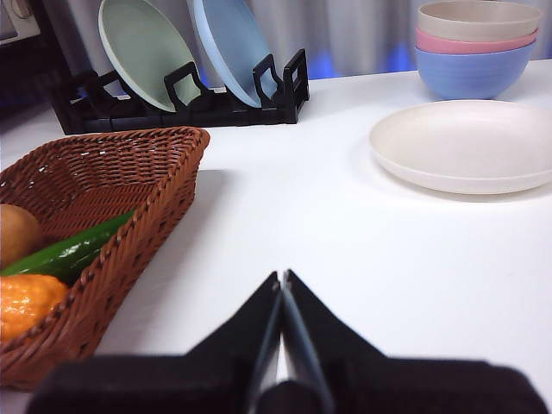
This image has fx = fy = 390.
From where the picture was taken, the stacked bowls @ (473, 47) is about 19 inches away.
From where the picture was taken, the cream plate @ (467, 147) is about 17 inches away.
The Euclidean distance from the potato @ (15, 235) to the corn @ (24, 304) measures 3 inches.
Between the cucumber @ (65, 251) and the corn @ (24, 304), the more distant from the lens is the cucumber.
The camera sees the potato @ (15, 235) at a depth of 12 inches.
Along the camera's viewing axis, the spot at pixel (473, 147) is 17 inches out.
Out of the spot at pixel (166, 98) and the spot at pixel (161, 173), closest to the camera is the spot at pixel (161, 173).
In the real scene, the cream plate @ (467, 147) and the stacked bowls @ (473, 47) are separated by 6 inches, point to point.
